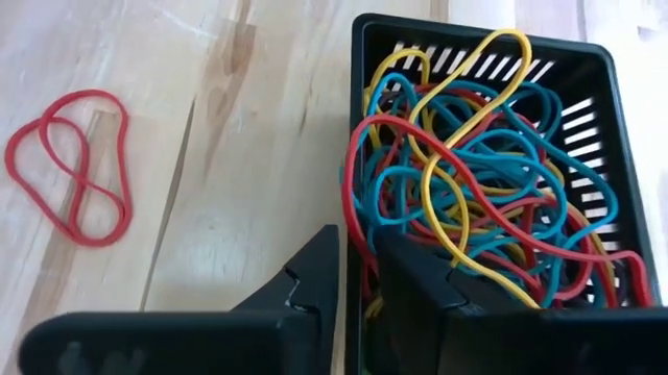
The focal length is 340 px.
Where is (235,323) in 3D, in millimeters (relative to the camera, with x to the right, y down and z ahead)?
(-10, 14, 34)

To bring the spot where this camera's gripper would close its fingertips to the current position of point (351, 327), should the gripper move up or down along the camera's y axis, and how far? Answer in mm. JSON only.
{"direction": "down", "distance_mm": 24}

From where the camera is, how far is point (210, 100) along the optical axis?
6.69 inches

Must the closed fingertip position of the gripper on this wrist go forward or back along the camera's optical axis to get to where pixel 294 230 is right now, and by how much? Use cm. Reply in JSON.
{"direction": "forward", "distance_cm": 5.1}

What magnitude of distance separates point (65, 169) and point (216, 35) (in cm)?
9.6

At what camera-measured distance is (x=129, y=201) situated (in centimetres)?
15.3

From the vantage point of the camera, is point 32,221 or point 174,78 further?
point 174,78

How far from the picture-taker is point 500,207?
0.415ft

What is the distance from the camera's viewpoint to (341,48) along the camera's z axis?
18.8 centimetres

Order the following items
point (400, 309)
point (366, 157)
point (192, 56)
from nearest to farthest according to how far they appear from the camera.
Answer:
1. point (400, 309)
2. point (366, 157)
3. point (192, 56)

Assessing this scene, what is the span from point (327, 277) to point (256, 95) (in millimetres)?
128

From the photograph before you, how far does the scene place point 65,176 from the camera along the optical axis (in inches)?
5.96

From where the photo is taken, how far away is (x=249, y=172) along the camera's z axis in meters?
0.164

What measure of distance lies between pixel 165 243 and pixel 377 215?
0.099m

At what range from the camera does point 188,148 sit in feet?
0.533

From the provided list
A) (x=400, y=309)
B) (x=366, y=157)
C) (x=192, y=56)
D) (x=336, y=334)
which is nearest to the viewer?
(x=400, y=309)

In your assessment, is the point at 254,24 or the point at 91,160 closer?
the point at 91,160

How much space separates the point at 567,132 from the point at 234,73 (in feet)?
0.530

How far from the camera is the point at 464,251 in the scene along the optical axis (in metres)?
0.119

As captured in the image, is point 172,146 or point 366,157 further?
point 172,146

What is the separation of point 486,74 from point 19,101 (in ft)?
0.700

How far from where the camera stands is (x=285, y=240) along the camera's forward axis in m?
0.159

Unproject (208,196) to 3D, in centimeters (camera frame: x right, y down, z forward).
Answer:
(-5.8, 0.5, 15.8)

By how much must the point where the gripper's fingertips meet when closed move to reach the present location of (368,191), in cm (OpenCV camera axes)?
(0.2, -1.7, 0.7)

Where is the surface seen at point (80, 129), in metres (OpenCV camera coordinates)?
(-0.117, -0.026, 0.157)

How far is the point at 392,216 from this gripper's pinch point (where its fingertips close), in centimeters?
1.7
